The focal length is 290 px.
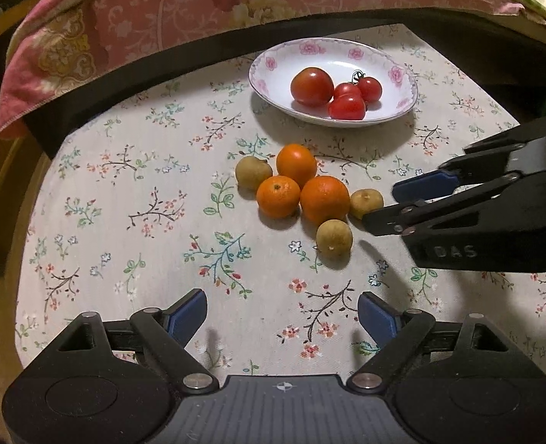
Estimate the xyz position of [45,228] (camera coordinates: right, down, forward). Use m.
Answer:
(-0.231, 0.004, 0.223)

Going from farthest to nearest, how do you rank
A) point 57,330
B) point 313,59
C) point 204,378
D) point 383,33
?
point 383,33, point 313,59, point 57,330, point 204,378

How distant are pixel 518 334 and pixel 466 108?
0.917ft

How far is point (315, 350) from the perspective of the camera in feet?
0.551

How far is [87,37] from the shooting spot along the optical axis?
24.4 cm

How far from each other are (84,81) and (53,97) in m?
0.046

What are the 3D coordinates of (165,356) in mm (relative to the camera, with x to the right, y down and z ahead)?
(-30, 37, 69)

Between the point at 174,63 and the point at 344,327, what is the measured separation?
356 millimetres

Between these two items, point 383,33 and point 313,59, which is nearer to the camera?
point 313,59

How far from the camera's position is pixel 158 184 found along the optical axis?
9.65 inches

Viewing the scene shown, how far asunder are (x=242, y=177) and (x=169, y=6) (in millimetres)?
253

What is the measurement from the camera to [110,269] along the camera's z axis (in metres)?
0.201

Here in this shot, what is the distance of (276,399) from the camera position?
55mm

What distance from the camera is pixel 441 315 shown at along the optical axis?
0.564ft

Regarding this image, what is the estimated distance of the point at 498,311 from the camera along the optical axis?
166 millimetres

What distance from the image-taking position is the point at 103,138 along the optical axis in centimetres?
28.3

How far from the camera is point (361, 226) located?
21.4 centimetres

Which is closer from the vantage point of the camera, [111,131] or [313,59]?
[111,131]

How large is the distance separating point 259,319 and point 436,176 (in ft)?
0.491

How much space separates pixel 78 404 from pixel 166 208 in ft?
0.656

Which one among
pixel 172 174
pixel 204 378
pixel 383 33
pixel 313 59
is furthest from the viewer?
pixel 383 33

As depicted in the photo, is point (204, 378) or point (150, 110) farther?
point (150, 110)

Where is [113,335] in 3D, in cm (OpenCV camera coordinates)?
(-5.6, 3.9, 8.3)
